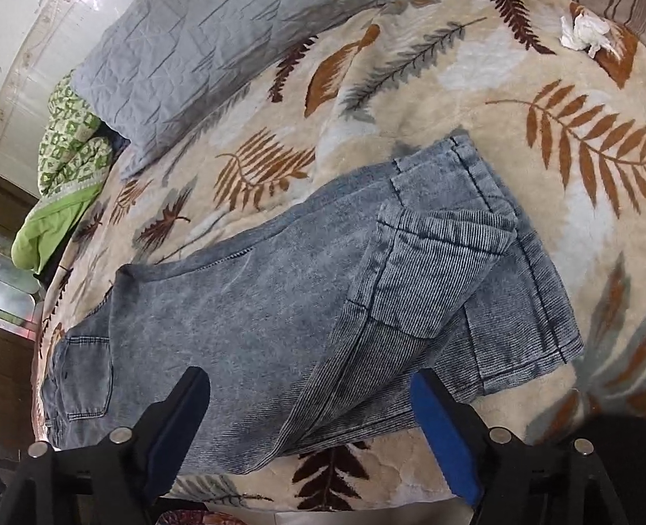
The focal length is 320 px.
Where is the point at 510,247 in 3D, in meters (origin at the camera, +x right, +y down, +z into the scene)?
(0.111, -0.010, 0.164)

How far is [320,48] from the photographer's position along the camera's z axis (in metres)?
0.404

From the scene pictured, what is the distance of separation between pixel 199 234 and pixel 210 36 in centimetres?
36.7

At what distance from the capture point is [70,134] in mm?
558

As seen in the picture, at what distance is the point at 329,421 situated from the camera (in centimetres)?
16.6

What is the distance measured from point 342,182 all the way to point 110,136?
0.720 metres

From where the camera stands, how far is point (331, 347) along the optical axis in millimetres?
173

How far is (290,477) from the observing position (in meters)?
0.183

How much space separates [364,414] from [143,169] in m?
0.623

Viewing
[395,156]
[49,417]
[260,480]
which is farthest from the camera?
[49,417]

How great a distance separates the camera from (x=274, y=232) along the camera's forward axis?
0.262m

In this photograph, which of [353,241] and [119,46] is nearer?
[353,241]

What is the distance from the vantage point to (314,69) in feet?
1.267

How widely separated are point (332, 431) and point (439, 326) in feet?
0.287

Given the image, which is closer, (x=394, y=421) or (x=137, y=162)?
(x=394, y=421)

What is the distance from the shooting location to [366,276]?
6.80 inches

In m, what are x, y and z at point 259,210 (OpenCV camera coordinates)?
(-0.061, -0.050, 0.301)

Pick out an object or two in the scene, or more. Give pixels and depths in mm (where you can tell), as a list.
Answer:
- grey quilted pillow (219, 22): 402 mm
- crumpled white tissue (584, 32)
- blanket (561, 99)
